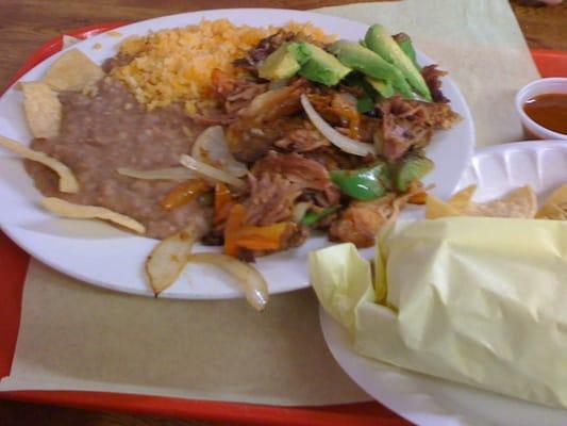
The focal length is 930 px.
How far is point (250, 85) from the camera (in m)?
0.657
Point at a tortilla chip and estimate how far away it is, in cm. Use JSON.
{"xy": [90, 213], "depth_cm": 57.7}
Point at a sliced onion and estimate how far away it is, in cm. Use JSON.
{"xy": [240, 276], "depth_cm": 54.7}
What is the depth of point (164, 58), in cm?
69.4
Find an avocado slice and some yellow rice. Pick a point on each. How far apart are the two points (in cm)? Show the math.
Avocado slice: at (369, 64), depth: about 63.7 cm
Yellow rice: at (190, 58), depth: about 69.0 cm
Gap across the image: about 12.8 cm
Depth gap = 69.0 - 63.7 = 5.3 cm
Straight-line distance = sqrt(gap across the image^2 + depth gap^2) = sqrt(12.8^2 + 5.3^2) = 13.9 cm
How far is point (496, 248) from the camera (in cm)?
49.3
